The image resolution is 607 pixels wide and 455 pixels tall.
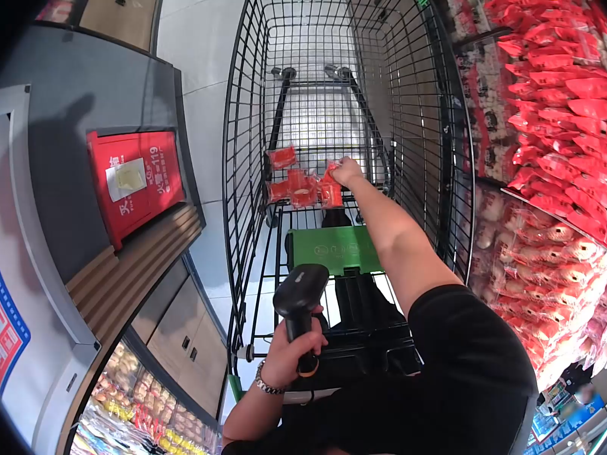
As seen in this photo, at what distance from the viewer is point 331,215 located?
43.15 inches

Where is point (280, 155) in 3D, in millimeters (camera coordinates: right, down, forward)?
(-69, -210, 659)

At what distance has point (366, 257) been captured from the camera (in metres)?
0.525

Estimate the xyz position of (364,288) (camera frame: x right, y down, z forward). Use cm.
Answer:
(13.1, 13.1, 47.7)

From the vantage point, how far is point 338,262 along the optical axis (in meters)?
0.520

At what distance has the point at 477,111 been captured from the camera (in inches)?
12.57

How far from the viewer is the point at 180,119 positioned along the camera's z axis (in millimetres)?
901

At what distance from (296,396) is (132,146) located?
86.0 centimetres

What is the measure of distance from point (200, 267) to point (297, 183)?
879 millimetres

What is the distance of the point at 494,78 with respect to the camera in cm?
23.7

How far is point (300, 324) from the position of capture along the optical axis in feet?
0.997

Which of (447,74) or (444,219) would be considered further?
(444,219)

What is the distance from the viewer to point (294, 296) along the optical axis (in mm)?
299

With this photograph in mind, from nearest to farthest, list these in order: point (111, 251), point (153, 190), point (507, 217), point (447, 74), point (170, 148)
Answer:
point (507, 217) → point (447, 74) → point (111, 251) → point (153, 190) → point (170, 148)

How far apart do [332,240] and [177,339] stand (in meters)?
0.912

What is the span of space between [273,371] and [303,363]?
5.0 cm

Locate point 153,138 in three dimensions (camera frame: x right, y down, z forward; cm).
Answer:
(-58.8, -34.8, 72.1)

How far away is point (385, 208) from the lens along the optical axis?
0.423m

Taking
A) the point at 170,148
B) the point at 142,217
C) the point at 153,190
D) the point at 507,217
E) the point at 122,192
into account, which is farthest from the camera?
the point at 170,148

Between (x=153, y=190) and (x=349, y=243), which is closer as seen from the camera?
(x=349, y=243)

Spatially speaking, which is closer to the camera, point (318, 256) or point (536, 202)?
point (536, 202)

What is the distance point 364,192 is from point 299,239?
0.197 m

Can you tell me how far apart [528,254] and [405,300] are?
24.0 cm
